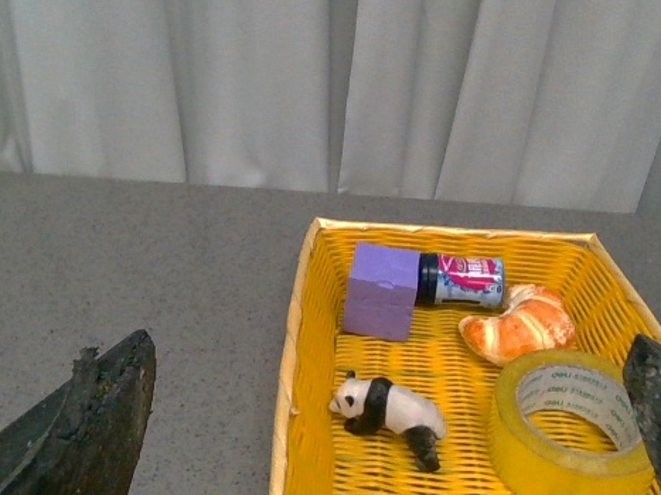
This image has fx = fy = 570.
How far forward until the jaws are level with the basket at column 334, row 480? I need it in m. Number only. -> 0.17
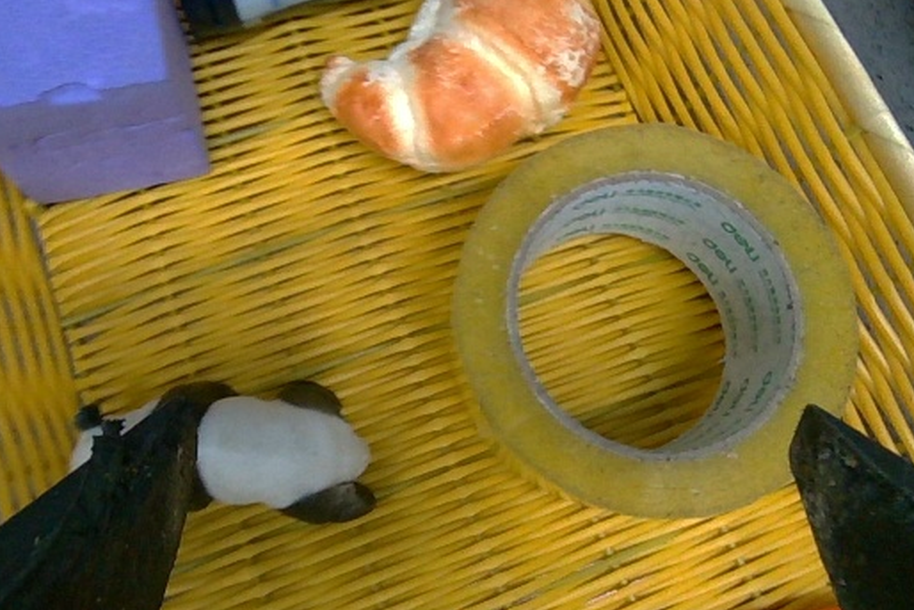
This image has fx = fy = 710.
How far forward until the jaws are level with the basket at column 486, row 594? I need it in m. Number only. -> 0.06
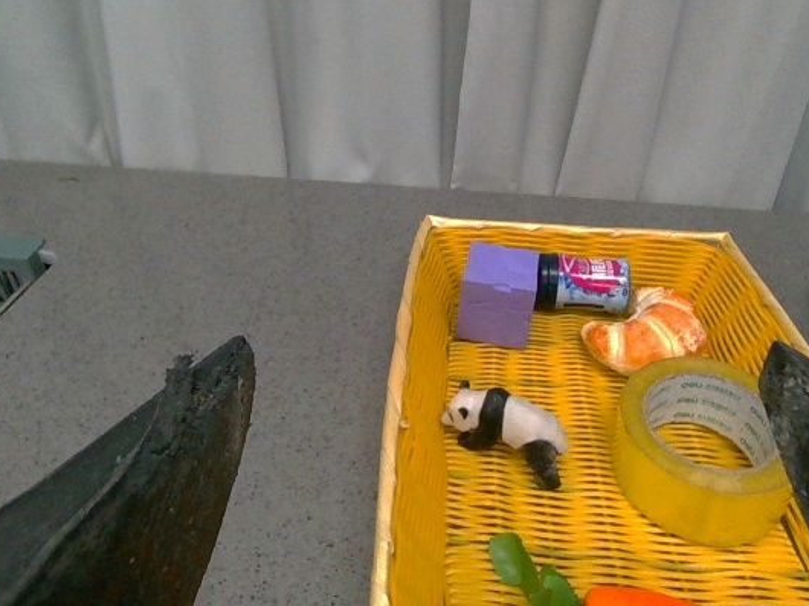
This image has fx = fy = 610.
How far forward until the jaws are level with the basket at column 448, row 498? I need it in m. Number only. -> 0.17
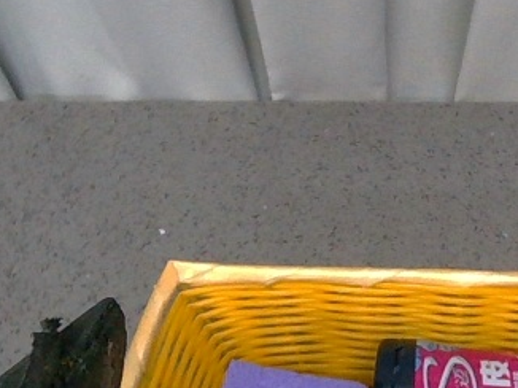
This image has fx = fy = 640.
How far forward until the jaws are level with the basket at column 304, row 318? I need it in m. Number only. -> 0.16
